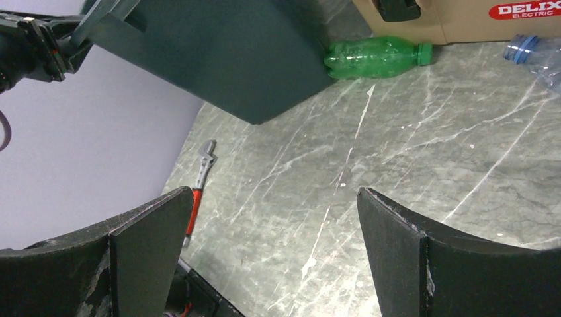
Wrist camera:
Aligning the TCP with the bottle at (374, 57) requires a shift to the right.
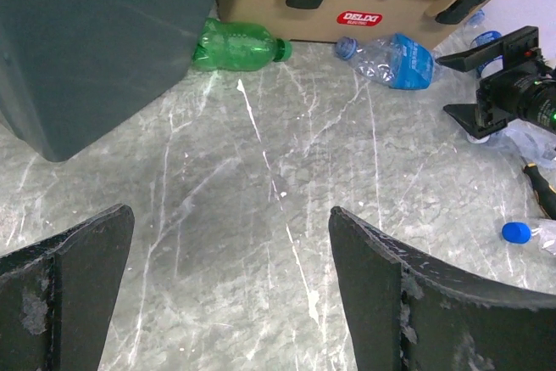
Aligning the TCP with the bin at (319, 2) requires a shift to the right.
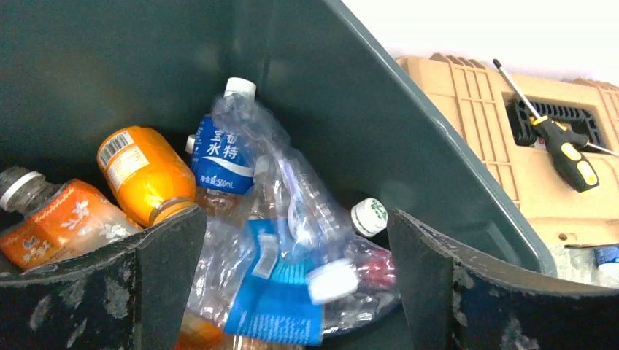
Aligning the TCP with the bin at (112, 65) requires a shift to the left.
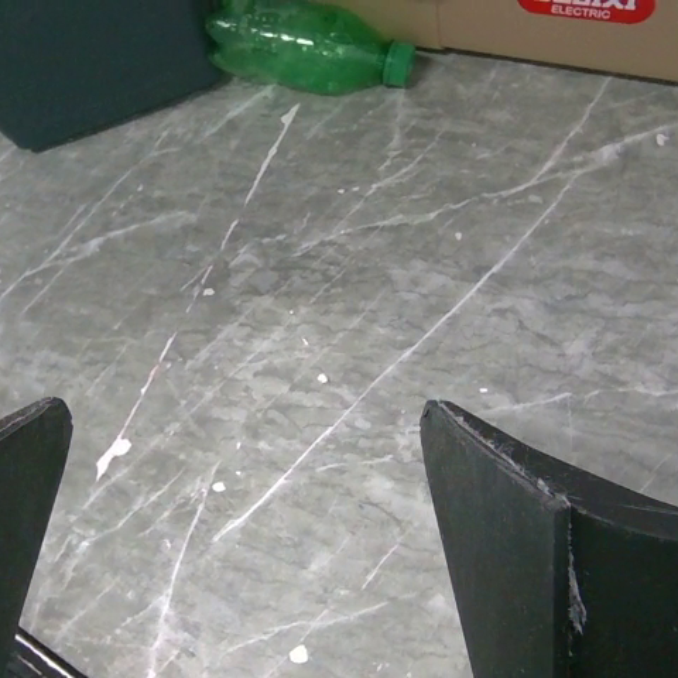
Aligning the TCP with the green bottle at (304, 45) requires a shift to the right.
